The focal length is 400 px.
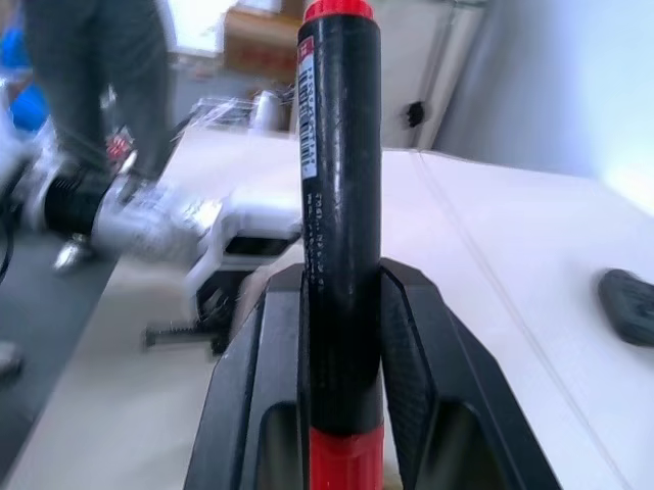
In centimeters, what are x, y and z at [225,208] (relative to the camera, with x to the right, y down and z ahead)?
(-5.5, -2.0, 23.2)

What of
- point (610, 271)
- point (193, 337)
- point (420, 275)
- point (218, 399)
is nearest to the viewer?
point (218, 399)

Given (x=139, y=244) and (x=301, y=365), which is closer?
(x=301, y=365)

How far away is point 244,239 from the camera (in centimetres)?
24.2

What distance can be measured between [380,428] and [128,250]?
0.262 m

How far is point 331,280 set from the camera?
8.7cm

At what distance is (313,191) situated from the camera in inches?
3.50

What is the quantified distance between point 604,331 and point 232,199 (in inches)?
16.81

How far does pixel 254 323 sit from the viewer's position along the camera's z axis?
71mm

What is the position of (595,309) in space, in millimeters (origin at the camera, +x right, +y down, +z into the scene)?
(314, 76, 460)

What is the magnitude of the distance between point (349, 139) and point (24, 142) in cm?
32.3

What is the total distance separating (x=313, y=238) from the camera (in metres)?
0.090

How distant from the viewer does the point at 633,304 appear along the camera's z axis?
1.425ft

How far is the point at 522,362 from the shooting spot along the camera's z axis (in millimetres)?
384

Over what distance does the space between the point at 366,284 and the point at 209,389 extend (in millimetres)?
40

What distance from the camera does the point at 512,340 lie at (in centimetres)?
40.6

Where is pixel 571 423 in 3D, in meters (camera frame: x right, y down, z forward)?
(0.210, 0.151, 0.335)

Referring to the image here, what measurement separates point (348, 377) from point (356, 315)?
1.4 cm

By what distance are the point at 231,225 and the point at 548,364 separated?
0.335 metres

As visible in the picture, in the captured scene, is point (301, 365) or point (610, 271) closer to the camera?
point (301, 365)

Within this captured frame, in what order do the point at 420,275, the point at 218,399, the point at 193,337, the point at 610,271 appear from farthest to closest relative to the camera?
the point at 610,271 > the point at 193,337 > the point at 420,275 > the point at 218,399

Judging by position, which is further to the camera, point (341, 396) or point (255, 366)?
point (341, 396)

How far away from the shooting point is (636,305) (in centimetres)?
43.2
